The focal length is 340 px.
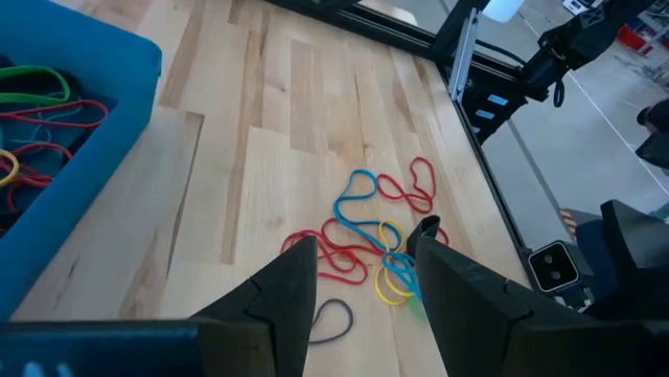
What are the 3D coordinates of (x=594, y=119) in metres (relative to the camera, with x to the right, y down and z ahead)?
(2.565, -0.716, 3.343)

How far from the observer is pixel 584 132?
3064mm

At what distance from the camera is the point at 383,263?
0.30 metres

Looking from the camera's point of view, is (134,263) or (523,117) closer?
(134,263)

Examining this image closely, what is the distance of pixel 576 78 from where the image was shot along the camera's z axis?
12.375 feet

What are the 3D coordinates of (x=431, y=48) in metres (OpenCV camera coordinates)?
(0.170, -0.259, 0.611)

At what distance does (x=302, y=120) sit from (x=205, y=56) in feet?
0.44

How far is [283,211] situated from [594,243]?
1.19 meters

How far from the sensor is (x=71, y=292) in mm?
207

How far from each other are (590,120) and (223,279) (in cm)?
404.5

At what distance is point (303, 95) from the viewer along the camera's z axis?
414mm

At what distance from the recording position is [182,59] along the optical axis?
369 mm

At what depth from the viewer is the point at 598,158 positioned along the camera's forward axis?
283.9 centimetres

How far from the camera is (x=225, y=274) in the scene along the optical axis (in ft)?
0.82

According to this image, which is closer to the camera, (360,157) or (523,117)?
(360,157)

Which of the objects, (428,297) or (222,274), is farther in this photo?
(222,274)

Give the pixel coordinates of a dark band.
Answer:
(332, 318)

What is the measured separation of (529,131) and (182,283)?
2.94 meters
